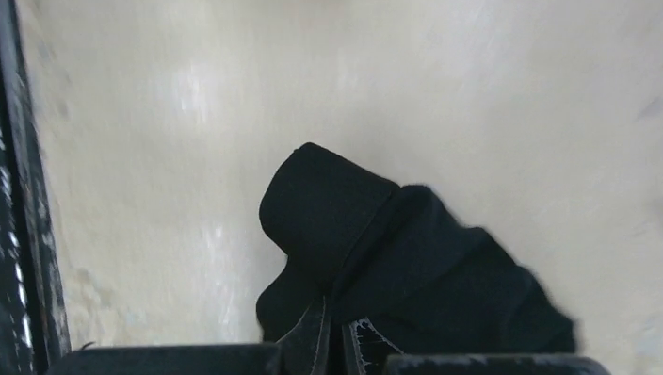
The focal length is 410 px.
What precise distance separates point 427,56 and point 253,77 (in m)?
0.104

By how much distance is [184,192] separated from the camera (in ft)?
0.822

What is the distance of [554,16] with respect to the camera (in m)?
0.239

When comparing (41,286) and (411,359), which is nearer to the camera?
(411,359)

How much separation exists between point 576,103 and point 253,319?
0.235 m

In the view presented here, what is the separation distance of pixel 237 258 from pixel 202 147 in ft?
0.231

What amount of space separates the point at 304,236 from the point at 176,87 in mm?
155

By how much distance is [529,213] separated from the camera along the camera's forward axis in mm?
242

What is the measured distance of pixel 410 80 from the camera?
0.244 meters

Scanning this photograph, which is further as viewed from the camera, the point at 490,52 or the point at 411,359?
the point at 490,52

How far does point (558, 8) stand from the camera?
0.785ft

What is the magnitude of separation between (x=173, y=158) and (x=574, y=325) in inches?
10.39

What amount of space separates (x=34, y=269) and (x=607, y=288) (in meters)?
0.354

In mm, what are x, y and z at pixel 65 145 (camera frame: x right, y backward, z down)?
(-162, -253, -25)

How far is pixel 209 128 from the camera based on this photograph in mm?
249

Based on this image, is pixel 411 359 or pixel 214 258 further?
pixel 214 258

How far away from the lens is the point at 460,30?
242 mm

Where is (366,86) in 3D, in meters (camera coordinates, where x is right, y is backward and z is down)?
(0.021, -0.245, -0.060)

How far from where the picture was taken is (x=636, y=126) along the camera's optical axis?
0.239m

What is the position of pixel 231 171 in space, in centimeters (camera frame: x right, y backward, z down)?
(-6.0, -24.9, -1.0)

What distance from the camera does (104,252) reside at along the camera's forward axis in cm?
25.3
